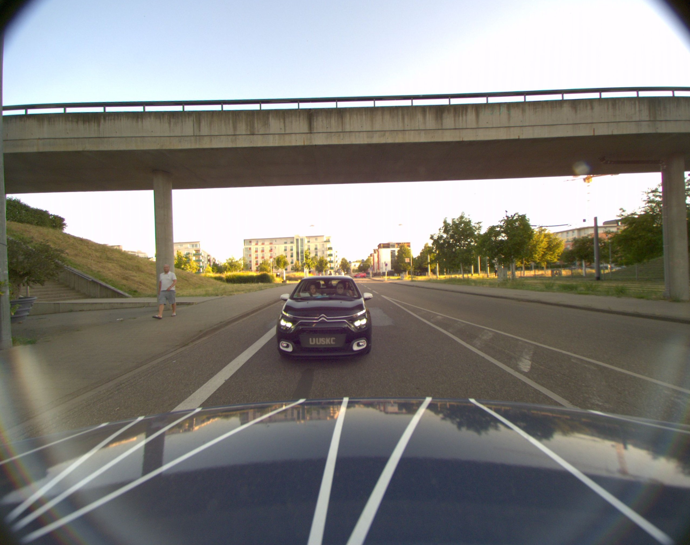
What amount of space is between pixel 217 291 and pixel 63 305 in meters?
8.27

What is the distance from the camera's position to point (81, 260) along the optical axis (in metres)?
17.0

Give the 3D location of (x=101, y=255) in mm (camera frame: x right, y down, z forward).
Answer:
(-19607, -1375, 19954)

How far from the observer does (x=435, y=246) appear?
2888 centimetres

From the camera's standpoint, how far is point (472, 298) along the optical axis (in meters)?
14.6

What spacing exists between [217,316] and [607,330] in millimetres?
11852

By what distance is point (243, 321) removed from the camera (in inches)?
332

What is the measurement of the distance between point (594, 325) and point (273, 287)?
22.4 metres

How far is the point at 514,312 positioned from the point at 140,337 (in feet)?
39.9

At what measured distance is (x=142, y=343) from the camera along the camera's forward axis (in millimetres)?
5732

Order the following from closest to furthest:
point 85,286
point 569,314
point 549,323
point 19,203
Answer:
1. point 549,323
2. point 569,314
3. point 85,286
4. point 19,203

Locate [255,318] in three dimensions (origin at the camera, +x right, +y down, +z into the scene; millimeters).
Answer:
(-3259, 1679, 8997)

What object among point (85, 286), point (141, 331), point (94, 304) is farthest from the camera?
point (85, 286)

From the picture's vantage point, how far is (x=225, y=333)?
22.7ft

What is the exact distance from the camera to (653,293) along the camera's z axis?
1272 cm

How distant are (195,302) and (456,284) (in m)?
21.7

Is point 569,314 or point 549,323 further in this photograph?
point 569,314

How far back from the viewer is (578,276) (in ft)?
94.8

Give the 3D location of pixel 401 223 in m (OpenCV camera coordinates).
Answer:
(8.53, -7.30, 36.57)

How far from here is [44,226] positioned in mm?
19338

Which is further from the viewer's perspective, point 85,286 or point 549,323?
point 85,286

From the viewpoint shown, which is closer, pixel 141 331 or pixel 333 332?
pixel 333 332

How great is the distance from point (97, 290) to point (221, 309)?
394 inches
